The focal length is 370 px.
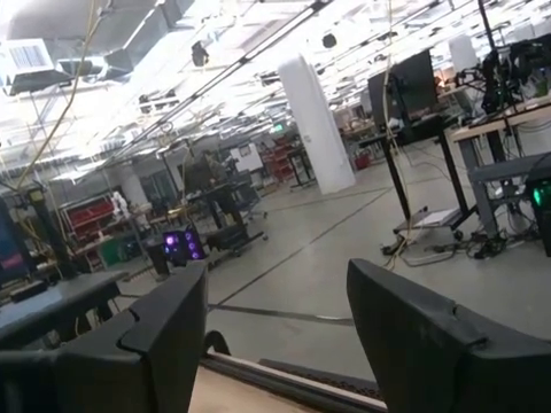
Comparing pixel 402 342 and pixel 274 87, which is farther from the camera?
pixel 274 87

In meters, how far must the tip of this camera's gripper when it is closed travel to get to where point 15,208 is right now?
1.54

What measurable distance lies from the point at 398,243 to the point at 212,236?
7.548 ft

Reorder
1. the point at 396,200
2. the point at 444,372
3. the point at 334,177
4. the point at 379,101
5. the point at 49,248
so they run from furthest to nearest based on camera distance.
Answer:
the point at 334,177 → the point at 396,200 → the point at 379,101 → the point at 49,248 → the point at 444,372

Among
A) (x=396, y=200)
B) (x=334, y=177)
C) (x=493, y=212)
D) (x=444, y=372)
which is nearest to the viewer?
(x=444, y=372)

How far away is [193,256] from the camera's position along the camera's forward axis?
14.724 feet

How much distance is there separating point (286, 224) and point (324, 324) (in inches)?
113.78

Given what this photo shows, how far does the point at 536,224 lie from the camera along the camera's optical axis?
2311mm

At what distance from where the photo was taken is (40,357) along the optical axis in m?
0.03

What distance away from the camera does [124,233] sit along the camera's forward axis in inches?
189.22

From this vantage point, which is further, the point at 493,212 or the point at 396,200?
the point at 396,200

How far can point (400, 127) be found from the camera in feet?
9.95

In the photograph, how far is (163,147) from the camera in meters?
5.08

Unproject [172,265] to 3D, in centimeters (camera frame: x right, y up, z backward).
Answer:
(-132.0, -75.9, -466.4)

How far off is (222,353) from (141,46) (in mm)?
3965

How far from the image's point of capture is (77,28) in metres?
3.29

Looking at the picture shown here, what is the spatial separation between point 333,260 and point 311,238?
90.0 centimetres

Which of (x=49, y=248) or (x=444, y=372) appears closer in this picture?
(x=444, y=372)

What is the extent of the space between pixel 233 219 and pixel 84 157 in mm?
2096

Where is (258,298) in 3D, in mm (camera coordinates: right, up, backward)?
(-145, -771, -3099)

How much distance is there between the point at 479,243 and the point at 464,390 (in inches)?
116.67

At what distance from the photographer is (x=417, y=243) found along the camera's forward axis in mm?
3133

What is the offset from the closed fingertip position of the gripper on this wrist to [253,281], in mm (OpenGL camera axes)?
(-222, -703, -3452)

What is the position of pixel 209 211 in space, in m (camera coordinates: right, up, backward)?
(-0.884, -0.071, -4.898)

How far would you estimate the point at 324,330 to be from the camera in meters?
2.26

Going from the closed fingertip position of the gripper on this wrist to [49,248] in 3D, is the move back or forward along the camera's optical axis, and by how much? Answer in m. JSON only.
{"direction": "forward", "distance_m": 1.311}

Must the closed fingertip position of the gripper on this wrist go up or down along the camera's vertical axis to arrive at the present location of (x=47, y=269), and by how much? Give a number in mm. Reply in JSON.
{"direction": "down", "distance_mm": 235}
